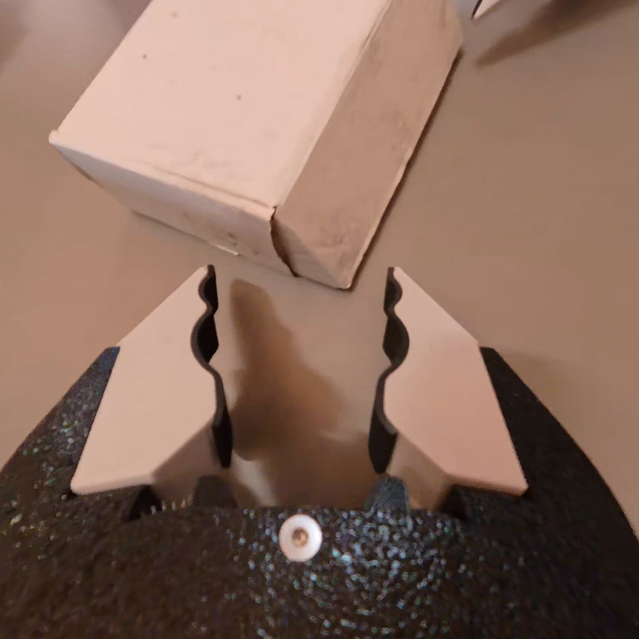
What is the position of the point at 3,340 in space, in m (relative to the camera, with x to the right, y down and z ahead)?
(-0.165, 0.010, 0.169)

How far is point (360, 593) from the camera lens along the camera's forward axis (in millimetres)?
47

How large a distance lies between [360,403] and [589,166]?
150 mm

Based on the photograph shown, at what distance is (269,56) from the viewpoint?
127 millimetres

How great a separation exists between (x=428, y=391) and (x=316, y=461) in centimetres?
7.7

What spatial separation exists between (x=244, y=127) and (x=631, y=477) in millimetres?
186

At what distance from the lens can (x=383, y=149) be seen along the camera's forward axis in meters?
0.148

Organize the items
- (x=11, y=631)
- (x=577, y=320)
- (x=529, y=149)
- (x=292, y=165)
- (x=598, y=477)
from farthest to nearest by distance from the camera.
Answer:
(x=529, y=149)
(x=577, y=320)
(x=292, y=165)
(x=598, y=477)
(x=11, y=631)

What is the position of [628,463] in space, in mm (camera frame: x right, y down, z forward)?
(110, 51, 130)

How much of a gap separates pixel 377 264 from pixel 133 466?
0.126 metres

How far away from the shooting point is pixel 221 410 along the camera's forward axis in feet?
0.241

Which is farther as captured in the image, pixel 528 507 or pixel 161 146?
pixel 161 146

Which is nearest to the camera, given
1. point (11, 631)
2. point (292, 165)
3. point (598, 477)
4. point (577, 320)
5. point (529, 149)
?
point (11, 631)

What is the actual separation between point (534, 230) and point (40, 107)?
0.302 m

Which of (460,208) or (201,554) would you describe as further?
(460,208)

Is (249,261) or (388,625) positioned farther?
(249,261)

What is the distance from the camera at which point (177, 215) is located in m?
0.147

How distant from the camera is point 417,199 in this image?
16.6 centimetres

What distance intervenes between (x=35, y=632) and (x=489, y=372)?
0.092 m

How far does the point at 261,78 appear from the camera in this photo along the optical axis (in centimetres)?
12.4

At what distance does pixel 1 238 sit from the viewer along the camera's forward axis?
186 millimetres

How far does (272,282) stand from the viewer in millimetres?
163

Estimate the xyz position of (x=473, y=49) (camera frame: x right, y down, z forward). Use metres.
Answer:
(0.084, -0.148, 0.184)
